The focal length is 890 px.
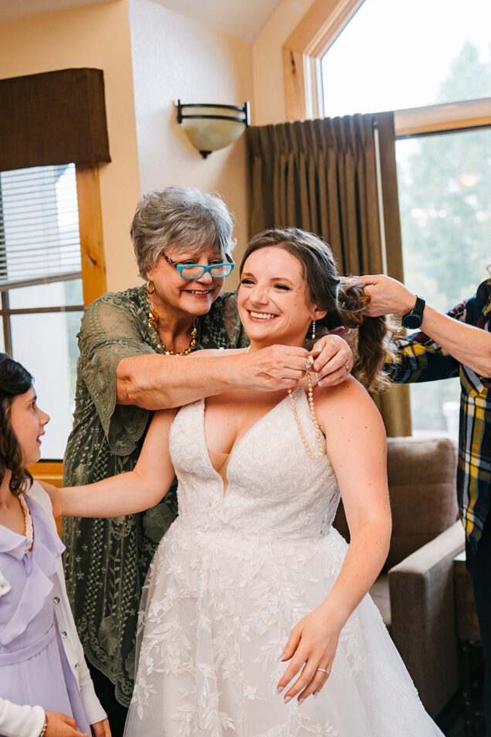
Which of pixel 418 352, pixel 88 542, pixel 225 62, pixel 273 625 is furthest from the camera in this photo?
pixel 225 62

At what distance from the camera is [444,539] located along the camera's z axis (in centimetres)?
353

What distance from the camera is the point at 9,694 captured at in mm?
1565

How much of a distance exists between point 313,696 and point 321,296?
778 millimetres

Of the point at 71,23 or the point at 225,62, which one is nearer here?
the point at 71,23

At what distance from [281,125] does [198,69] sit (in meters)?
0.54

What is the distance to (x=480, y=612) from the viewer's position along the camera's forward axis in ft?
8.22

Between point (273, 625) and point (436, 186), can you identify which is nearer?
point (273, 625)

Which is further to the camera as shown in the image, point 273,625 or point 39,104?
point 39,104

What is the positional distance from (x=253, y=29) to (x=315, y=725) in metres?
3.73

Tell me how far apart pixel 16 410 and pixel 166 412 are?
39 centimetres

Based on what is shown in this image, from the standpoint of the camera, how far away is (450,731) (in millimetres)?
3315

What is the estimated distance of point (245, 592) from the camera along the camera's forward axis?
5.74 feet

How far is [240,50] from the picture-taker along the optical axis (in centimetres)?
449

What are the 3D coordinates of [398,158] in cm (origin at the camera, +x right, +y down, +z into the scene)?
(76, -104, 444)

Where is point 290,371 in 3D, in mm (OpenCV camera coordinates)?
(83, 7, 1660)

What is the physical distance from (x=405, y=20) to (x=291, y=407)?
3254 millimetres

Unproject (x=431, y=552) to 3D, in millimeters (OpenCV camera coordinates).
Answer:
(697, 688, 3335)

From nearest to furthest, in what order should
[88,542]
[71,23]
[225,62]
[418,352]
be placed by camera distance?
[88,542] < [418,352] < [71,23] < [225,62]

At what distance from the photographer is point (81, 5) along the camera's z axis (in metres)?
3.61

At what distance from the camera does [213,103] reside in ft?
13.8

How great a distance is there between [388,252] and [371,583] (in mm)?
2858

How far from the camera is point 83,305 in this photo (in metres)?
3.86
